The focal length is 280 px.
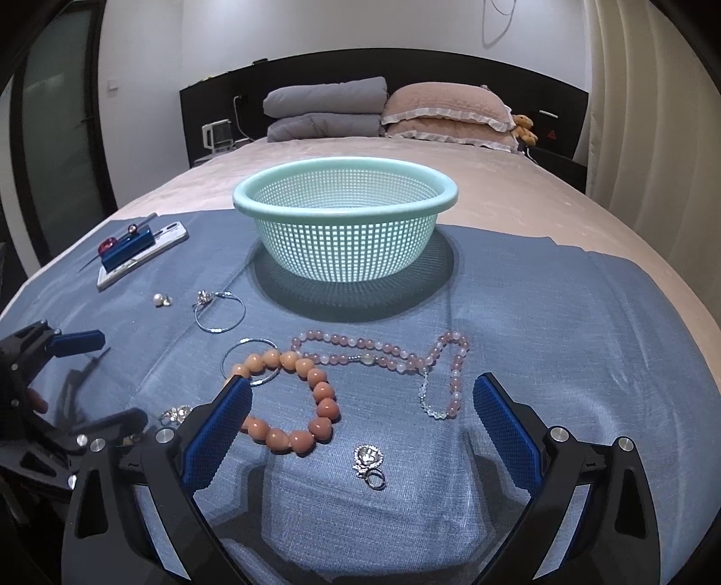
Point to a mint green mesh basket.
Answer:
[344,191]

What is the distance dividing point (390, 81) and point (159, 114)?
64.49 inches

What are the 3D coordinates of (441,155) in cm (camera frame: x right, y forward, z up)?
(25.4, 75.1, 44.5)

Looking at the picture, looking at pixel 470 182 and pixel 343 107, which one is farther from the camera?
pixel 343 107

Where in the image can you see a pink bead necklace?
[383, 355]

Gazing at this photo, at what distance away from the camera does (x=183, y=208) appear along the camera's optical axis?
432 mm

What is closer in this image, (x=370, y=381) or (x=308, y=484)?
(x=308, y=484)

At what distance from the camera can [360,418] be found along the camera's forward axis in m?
0.140

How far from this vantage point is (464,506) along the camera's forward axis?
0.097 metres

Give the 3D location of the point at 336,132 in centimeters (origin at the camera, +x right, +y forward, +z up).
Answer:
(-11.1, 115.6, 79.9)

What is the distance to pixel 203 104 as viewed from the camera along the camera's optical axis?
4.720 feet

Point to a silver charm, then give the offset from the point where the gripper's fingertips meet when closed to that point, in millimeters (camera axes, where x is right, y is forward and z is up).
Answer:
(370,461), offset (4, -10, -43)

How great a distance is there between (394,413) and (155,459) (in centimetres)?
12.0

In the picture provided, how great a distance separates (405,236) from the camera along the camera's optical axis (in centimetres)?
19.6

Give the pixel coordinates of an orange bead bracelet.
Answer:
[288,396]

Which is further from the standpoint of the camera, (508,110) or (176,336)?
(508,110)

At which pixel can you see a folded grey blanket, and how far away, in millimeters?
(325, 112), 1122 millimeters

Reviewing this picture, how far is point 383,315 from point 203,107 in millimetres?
2252

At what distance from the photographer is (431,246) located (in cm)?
28.0

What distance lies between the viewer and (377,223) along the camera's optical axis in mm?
166

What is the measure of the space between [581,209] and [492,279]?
469mm

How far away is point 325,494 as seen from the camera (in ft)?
0.347
